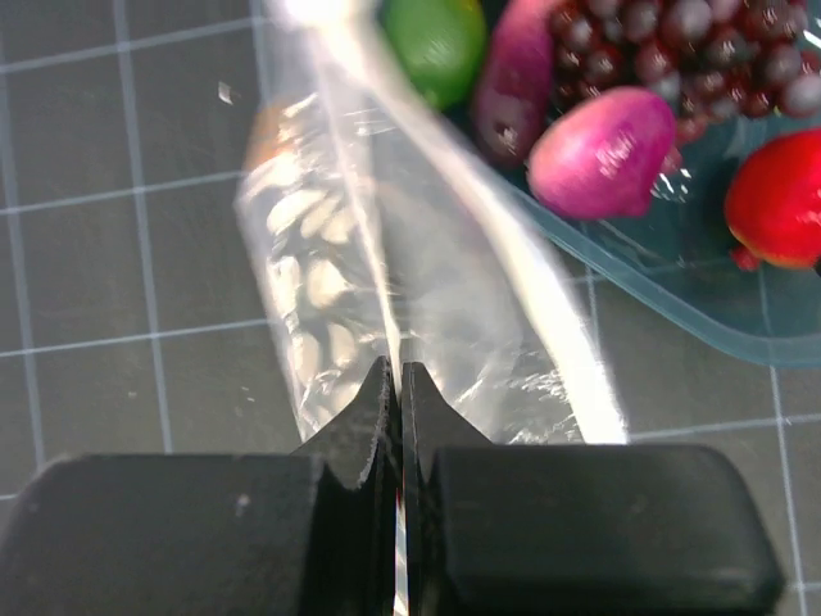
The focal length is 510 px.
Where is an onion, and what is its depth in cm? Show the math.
Pixel: (594, 166)
Opposite edges: (576, 217), (625, 87)
Size in pixels = sqrt((625 - 576)**2 + (217 - 87)**2) = 139 px
Actual size ~ 6.7 cm
Distance = focal length * actual size / size in pixels = 510 * 6.7 / 139 = 24.6 cm
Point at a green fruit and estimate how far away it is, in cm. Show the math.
Pixel: (438, 37)
Opposite edges: (397, 55), (482, 55)
Size in pixels = 482 - 397 = 85 px
Actual size ~ 5.0 cm
Distance = focal length * actual size / size in pixels = 510 * 5.0 / 85 = 30.0 cm
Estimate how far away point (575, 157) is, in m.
0.249
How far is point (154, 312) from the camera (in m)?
0.367
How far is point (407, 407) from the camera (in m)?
0.106
